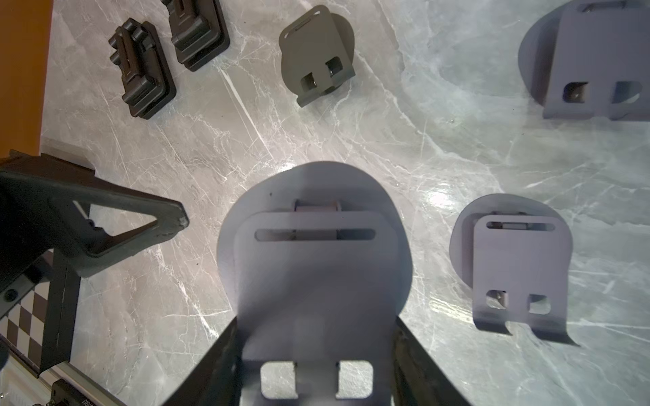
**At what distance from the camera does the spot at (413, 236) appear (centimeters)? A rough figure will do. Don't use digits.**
twenty-two centimetres

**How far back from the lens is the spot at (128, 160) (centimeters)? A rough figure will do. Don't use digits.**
thirty-five centimetres

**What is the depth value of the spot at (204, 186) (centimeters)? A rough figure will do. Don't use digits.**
thirty centimetres

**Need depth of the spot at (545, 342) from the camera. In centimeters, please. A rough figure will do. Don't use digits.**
nineteen centimetres

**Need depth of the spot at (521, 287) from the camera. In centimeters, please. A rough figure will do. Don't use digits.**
eighteen centimetres

